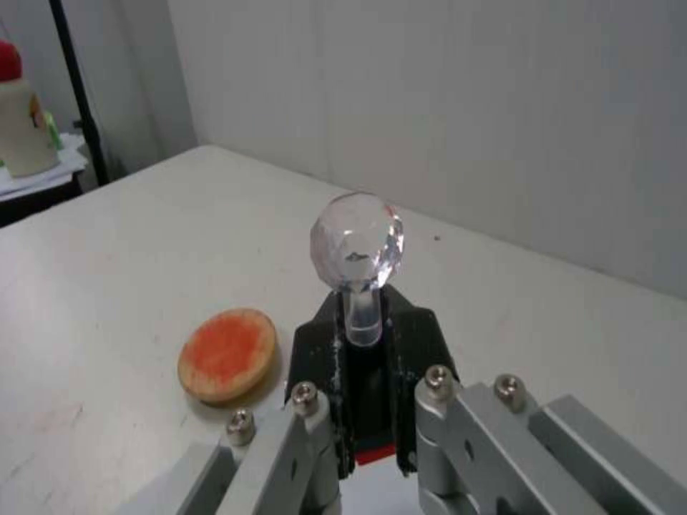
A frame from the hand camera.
greater camera distance (pixel (627, 220), pixel (217, 212)) = pixel (217, 212)
pixel (382, 233) z distance from camera (metres) = 0.107
pixel (120, 444) distance to camera (metres) = 0.213
viewer distance to pixel (493, 251) (metres) = 0.327
